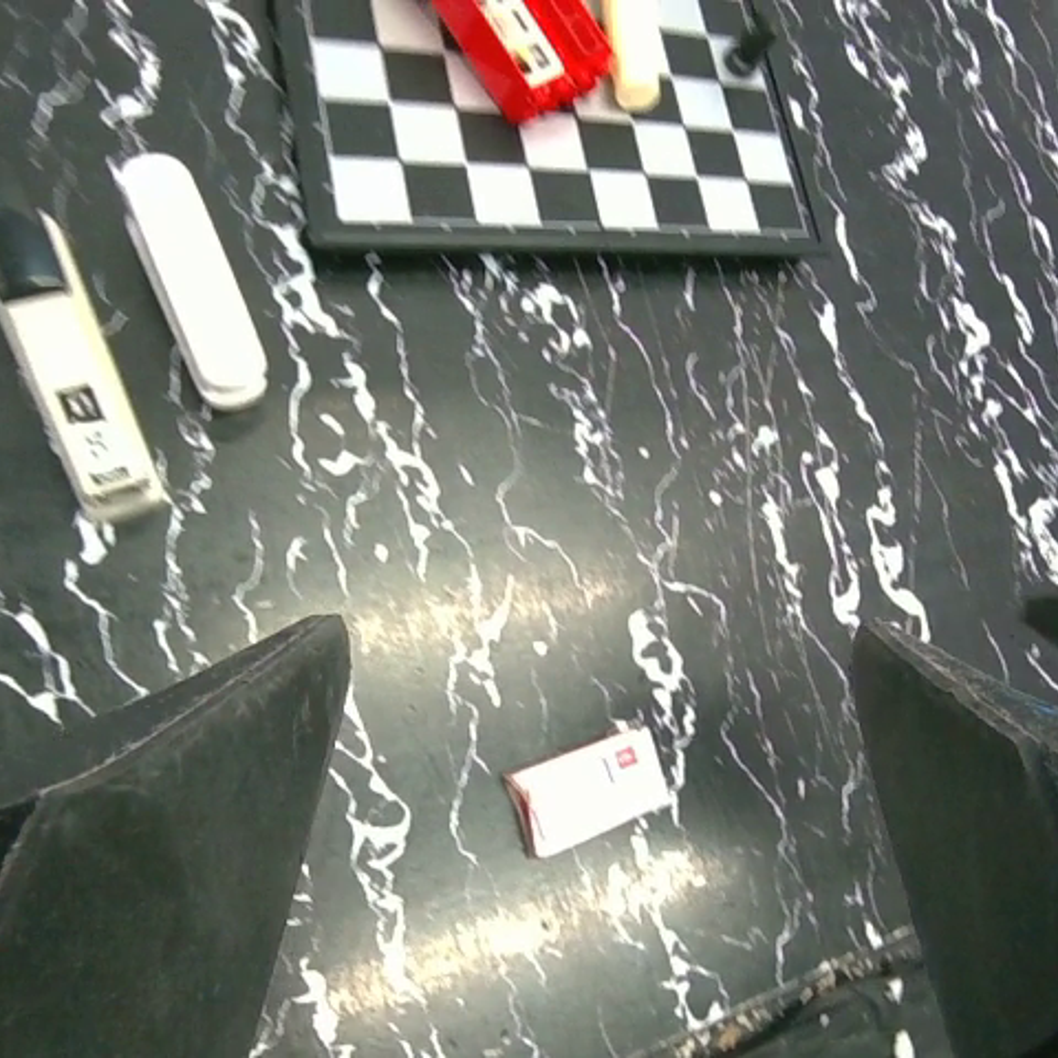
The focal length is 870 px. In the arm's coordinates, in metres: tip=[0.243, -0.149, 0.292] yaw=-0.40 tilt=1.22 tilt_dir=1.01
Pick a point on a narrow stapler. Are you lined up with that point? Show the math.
Narrow stapler: at (65, 364)
Where the gripper would land if lowered straight down: (371, 746)
Offset right in the image ~ -0.139 m
Offset up in the image ~ 0.142 m
Image right, in the arm's axes = (cos(yaw), sin(yaw)) = (cos(-0.40), sin(-0.40)) = (0.921, -0.389)
Image up, in the arm's axes = (-sin(yaw), cos(yaw)) = (0.389, 0.921)
Move = offset right * image right + offset up * image up = -0.139 * (0.921, -0.389) + 0.142 * (0.389, 0.921) = (-0.073, 0.185) m
Goal = tip + move = (0.243, -0.149) + (-0.073, 0.185) = (0.170, 0.036) m
Length of the move = sqrt((-0.073)**2 + 0.185**2) = 0.199 m
Lined up (within 0.02 m)? 0.199 >= 0.02, so no
